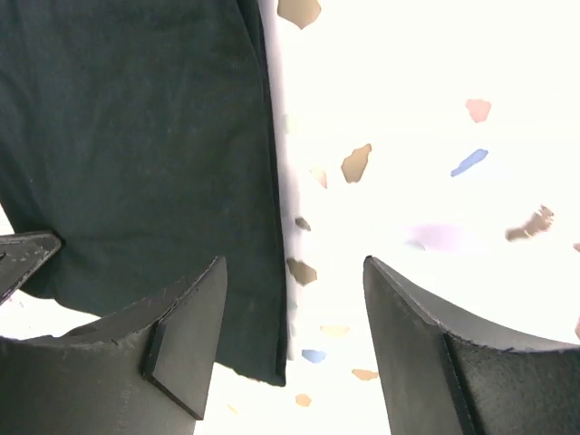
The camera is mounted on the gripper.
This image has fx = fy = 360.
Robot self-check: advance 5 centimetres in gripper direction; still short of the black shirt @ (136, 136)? Yes.
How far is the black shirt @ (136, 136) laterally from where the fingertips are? Left by 9.6 centimetres.
